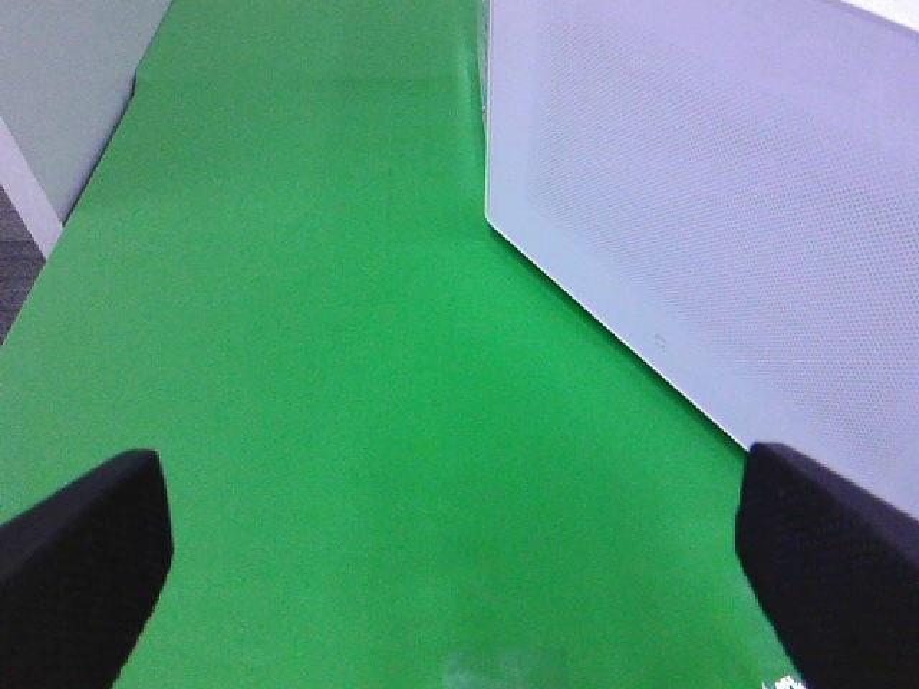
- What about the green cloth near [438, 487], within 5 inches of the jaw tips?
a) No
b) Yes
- a
